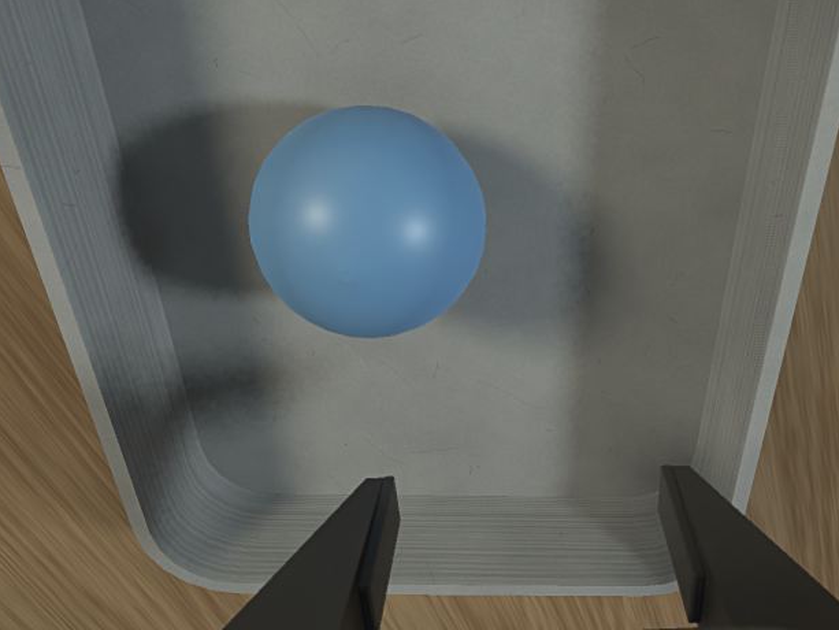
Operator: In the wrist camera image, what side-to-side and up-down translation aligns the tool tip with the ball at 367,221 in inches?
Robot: Move 1.3 inches to the left and 2.2 inches up to align with the ball at 367,221.
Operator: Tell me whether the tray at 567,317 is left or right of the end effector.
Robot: Right, I think.
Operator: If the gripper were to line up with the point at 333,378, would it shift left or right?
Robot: Looks like left.
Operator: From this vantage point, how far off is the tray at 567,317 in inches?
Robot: Approximately 8.6 inches.
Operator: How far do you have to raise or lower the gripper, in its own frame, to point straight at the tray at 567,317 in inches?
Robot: Approximately 0.1 inches up.
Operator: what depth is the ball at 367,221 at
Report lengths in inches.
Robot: 5.7 inches, roughly.
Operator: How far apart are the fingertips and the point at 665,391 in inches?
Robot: Approximately 3.8 inches.
